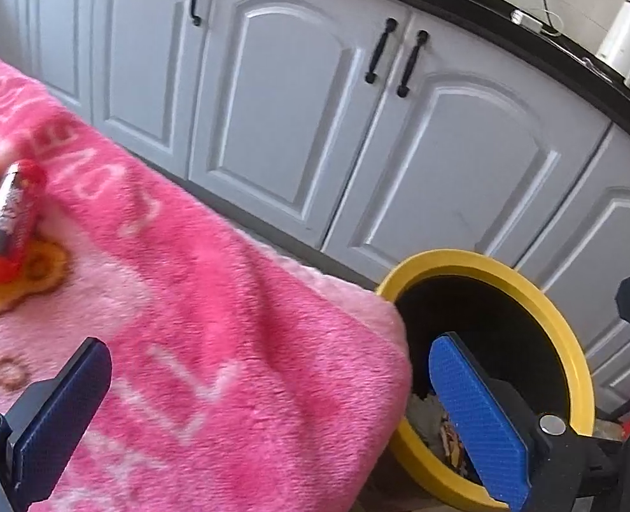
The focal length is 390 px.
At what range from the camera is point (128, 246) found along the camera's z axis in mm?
226

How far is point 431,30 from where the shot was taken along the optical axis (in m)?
0.552

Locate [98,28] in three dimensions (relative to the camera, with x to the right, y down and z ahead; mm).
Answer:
(-558, -607, 796)

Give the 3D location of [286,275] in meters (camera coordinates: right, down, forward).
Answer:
(-0.019, 0.012, 0.252)

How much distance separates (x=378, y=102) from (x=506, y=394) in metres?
0.668

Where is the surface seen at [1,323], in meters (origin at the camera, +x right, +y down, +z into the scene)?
(-0.171, 0.040, 0.163)

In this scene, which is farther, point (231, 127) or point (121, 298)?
point (231, 127)

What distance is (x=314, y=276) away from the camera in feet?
0.894

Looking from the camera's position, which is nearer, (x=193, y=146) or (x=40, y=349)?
(x=40, y=349)

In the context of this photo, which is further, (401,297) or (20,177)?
(401,297)

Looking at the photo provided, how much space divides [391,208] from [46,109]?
25.79 inches

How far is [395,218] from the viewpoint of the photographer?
80.7 cm

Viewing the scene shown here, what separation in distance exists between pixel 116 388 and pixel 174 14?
83.0 cm

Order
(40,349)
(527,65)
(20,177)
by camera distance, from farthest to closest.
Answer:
(527,65)
(20,177)
(40,349)

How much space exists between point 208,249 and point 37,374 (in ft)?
0.421

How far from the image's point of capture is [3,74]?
31.6 centimetres

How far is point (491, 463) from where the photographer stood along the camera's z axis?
0.252ft

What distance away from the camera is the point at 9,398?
0.141 m

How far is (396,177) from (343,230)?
190 millimetres

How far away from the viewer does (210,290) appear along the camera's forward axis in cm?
22.1

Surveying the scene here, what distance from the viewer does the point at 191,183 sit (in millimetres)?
998

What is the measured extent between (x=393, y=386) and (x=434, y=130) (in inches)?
21.92

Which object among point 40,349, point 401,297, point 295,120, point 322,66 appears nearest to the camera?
point 40,349
